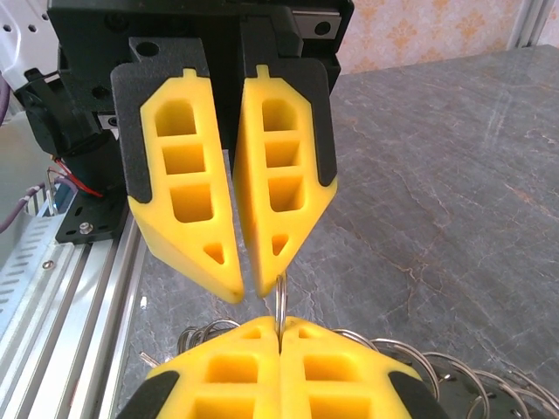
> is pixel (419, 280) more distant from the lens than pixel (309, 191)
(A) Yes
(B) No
A
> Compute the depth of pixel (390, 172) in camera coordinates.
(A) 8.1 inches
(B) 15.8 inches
B
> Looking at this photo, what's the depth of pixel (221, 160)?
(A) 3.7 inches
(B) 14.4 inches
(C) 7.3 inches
A
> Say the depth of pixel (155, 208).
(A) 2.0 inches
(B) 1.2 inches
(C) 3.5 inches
C
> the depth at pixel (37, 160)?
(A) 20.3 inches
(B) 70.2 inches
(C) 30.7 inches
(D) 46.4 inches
A
